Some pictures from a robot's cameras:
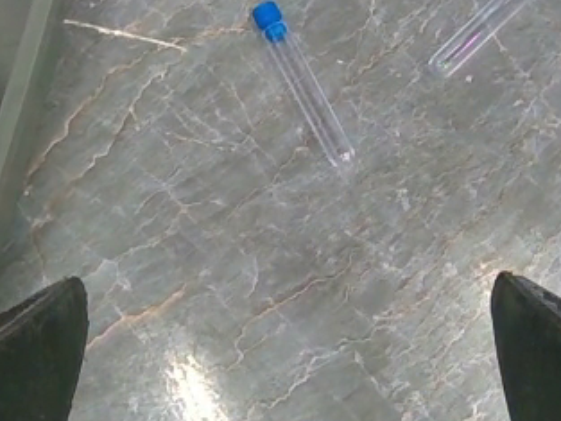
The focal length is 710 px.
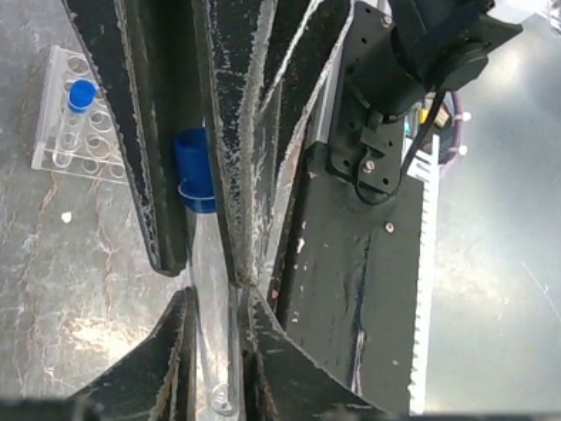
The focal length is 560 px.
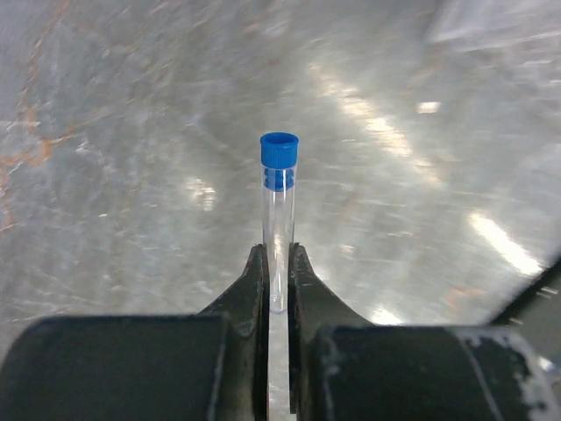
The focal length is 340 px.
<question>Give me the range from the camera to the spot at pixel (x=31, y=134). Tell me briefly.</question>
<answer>The camera is 18.0 cm from the spot at pixel (x=31, y=134).</answer>
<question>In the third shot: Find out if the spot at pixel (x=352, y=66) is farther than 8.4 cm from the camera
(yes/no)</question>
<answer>yes</answer>
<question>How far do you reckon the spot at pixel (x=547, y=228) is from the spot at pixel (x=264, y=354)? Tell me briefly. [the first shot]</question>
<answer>My estimate is 14.5 cm.</answer>
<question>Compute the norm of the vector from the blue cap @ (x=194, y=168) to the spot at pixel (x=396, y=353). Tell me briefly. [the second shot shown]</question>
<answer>Best guess: 35.5 cm.</answer>
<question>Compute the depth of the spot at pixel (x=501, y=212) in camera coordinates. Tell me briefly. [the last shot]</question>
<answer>Roughly 22.7 cm.</answer>
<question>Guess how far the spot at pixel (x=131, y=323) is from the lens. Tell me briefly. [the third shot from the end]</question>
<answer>The spot at pixel (x=131, y=323) sits about 32.7 cm away.</answer>
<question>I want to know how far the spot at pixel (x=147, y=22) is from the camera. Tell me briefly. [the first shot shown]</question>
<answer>It's roughly 34.8 cm from the lens.</answer>
